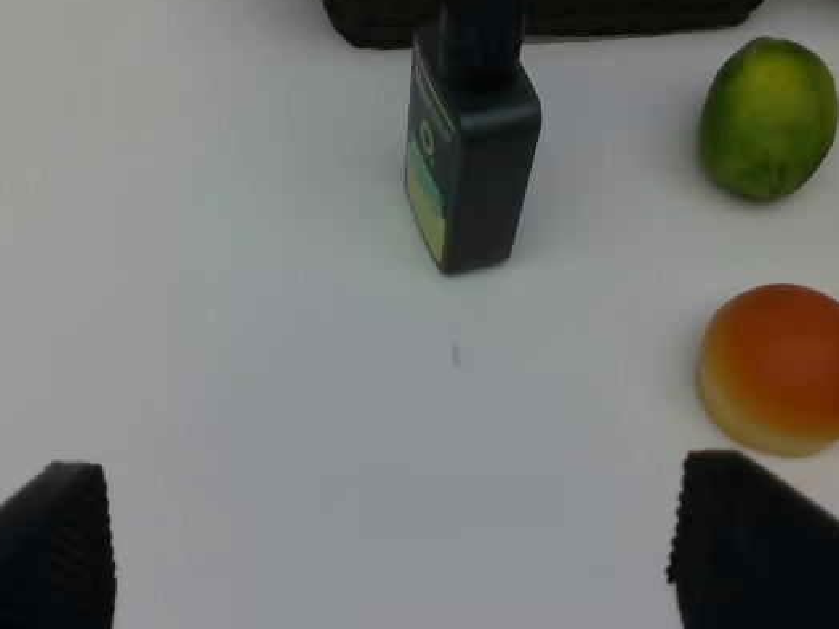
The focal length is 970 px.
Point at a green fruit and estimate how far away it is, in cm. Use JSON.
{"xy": [767, 117], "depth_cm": 42.6}
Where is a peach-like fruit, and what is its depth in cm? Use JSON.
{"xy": [783, 368], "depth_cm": 35.3}
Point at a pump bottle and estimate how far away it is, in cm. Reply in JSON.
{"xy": [474, 148], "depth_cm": 35.6}
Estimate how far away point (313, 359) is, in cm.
41.0
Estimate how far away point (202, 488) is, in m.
0.375
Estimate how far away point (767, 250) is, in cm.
44.9
